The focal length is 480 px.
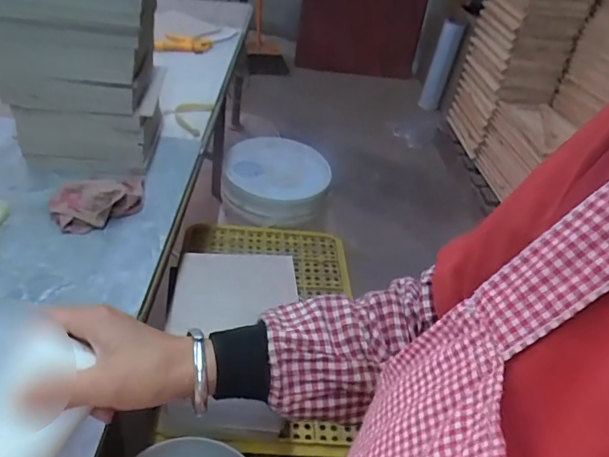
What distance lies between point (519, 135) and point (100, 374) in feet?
5.83

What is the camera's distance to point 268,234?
1.25 metres

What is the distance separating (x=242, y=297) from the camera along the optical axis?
2.472ft

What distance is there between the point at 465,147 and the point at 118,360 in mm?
2195

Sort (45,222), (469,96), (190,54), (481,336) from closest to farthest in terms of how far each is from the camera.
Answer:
(481,336) < (45,222) < (190,54) < (469,96)

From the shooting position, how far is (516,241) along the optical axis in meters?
0.25

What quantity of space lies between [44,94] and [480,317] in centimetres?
61.9

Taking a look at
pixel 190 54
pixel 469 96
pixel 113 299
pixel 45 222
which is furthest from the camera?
pixel 469 96

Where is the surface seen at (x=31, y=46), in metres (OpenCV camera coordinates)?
(-0.335, -0.223, 0.566)

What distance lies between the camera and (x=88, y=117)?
642 mm

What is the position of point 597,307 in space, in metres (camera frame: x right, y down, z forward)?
(0.103, 0.028, 0.180)

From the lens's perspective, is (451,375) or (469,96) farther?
(469,96)

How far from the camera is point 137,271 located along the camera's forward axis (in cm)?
54.3

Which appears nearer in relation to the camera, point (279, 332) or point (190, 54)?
point (279, 332)

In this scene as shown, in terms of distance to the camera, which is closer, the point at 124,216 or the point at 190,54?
the point at 124,216

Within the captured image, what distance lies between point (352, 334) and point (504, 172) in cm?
154.8

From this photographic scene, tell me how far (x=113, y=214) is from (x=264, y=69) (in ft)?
7.67

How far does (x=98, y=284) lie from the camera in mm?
526

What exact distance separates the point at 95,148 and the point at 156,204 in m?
0.13

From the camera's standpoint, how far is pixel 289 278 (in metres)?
0.80

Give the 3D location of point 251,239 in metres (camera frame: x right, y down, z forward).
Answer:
(-0.138, 0.029, 1.234)

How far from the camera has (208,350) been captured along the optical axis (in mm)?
355

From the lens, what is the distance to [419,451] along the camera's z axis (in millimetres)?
199
